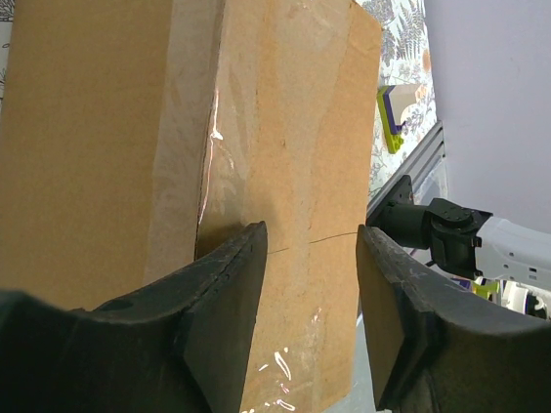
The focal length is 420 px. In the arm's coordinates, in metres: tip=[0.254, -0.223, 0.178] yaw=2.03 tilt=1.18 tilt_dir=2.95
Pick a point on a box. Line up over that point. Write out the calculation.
Box: pixel (189, 112)
Going straight down, the gripper lands at: (276, 232)
Offset right in the picture ≈ -0.033 m
Offset up in the picture ≈ 0.041 m
Picture right, in the arm's axes = (cos(yaw), sin(yaw)) = (cos(2.03), sin(2.03)) = (-0.443, 0.896)
Picture up, in the arm's axes = (-sin(yaw), cos(yaw)) = (-0.896, -0.443)
Move = offset right × picture right + offset up × picture up = -0.033 × (-0.443, 0.896) + 0.041 × (-0.896, -0.443) = (-0.022, -0.048) m
New position = tip + move = (0.254, -0.223) + (-0.022, -0.048) = (0.232, -0.271) m
Distance to move = √((-0.022)² + (-0.048)²) = 0.053 m
Lined up already (within 0.02 m)? 0.053 ≥ 0.02, so no
